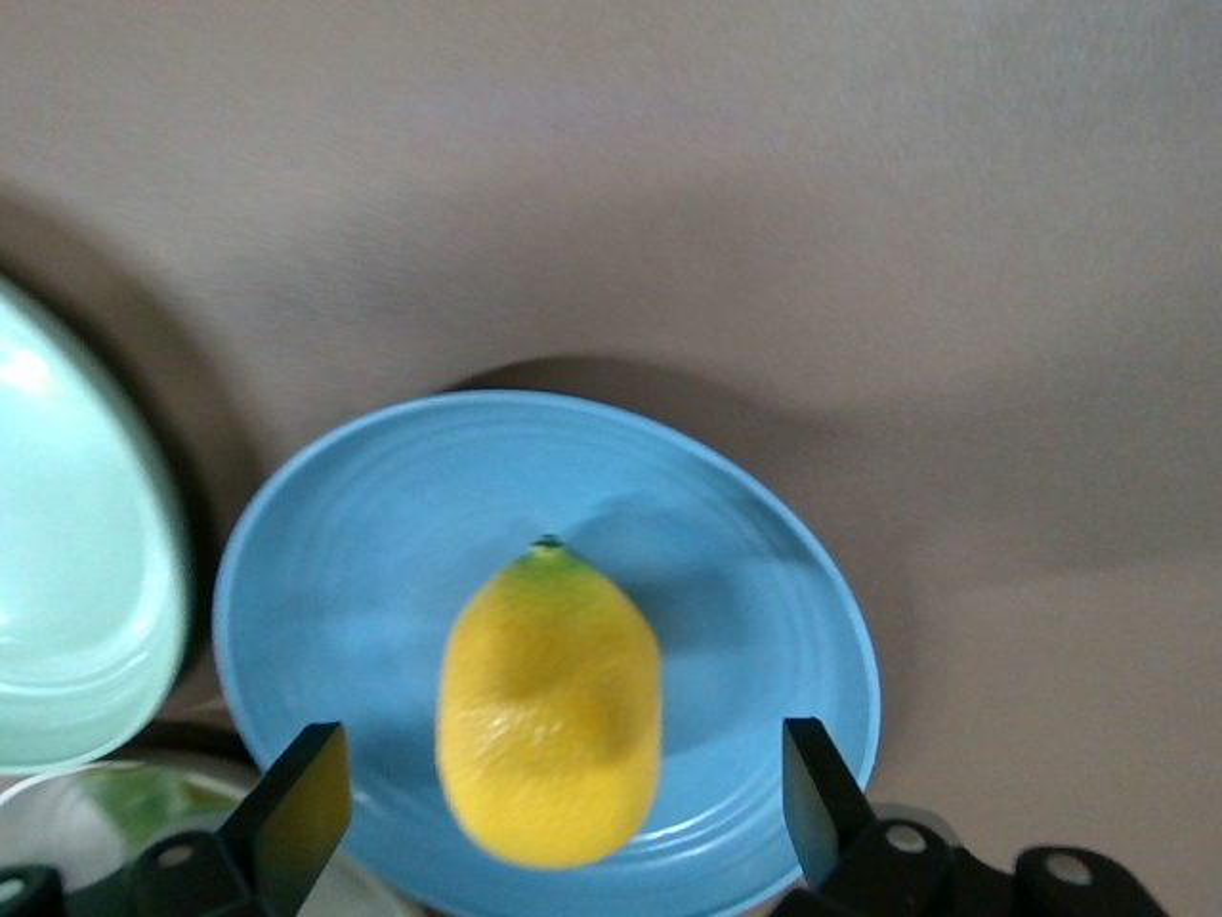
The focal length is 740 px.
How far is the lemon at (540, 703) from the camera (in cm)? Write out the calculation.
True size ≈ 5.6 cm
Opposite edges: (440, 703), (659, 703)
Size in pixels = 659 - 440 = 219 px
Depth = focal length * true size / size in pixels = 740 * 5.6 / 219 = 18.9 cm
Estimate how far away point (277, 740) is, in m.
0.243
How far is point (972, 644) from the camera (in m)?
0.224
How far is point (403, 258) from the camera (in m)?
0.206
